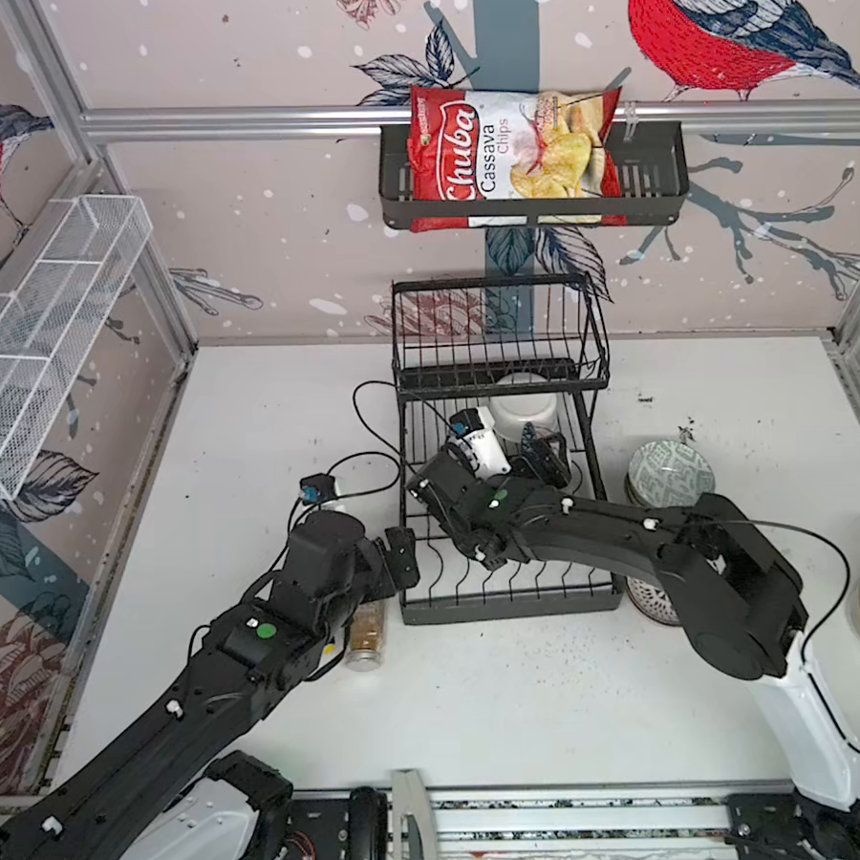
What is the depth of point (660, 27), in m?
0.89
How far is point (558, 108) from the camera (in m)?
0.86
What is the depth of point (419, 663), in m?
0.88
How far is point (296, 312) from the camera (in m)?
1.24
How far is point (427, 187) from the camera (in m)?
0.90
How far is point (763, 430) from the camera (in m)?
1.11
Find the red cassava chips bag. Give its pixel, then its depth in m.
(464, 145), 0.893 m
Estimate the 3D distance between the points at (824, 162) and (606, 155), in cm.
37.3
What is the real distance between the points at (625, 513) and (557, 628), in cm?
33.3
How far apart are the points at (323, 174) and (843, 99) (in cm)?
73.7
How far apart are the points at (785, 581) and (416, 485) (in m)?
0.38
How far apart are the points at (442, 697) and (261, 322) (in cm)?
72.7
